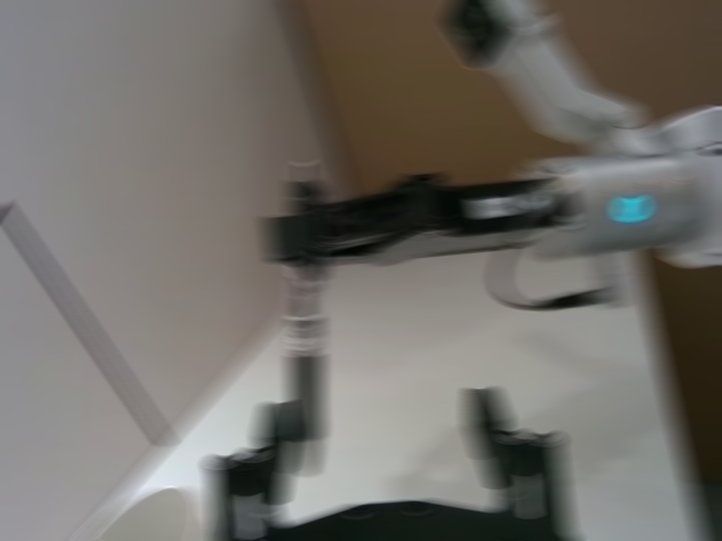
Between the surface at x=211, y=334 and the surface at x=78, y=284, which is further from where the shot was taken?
the surface at x=211, y=334
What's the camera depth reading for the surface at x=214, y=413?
20.1 in
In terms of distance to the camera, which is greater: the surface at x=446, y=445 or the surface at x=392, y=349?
the surface at x=392, y=349
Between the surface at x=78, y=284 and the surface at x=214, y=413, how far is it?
8.1 in
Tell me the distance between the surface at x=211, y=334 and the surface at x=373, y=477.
10.9 in
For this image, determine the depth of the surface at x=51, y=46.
15.5 in
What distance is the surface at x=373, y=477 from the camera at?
14.7 in
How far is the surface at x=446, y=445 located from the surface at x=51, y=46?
19.4 in
